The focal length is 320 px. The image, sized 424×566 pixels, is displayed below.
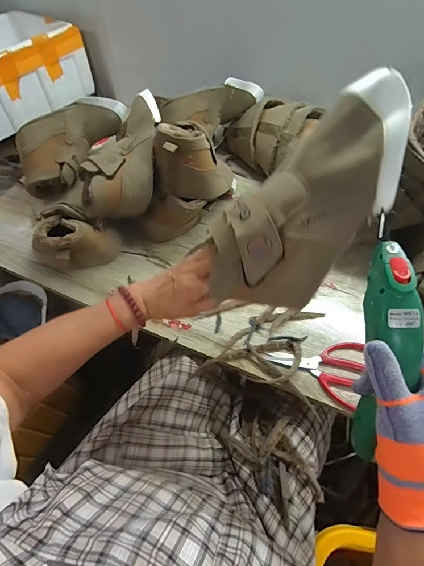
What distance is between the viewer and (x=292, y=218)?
0.327 meters

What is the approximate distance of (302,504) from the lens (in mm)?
459

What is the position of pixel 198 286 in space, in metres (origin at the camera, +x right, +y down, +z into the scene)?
(-0.016, 0.005, 0.370)

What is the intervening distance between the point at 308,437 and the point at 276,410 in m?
0.062

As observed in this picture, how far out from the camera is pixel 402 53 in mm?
834

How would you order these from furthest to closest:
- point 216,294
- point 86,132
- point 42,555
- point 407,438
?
point 86,132, point 216,294, point 407,438, point 42,555

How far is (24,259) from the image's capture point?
2.083 ft

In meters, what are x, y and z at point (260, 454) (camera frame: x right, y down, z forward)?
(0.071, 0.255, 0.476)

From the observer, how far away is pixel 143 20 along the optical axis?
0.801 metres

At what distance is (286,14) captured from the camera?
820mm

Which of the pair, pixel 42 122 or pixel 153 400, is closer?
pixel 153 400

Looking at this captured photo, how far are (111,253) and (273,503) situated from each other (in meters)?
0.489

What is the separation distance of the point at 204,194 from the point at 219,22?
583 millimetres

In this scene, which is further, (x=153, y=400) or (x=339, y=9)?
(x=339, y=9)

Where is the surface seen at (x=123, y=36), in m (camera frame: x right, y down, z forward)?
(-0.230, -0.636, 0.809)

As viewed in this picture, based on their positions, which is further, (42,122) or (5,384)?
(42,122)

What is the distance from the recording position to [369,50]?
0.856m

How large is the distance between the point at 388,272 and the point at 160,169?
1.380 ft

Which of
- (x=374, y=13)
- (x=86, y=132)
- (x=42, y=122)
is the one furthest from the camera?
(x=374, y=13)

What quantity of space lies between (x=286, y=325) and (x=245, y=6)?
81.5 centimetres

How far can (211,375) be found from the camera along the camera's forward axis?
54.6 centimetres

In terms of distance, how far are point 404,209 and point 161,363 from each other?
1.703 ft

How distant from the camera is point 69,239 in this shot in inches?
20.49
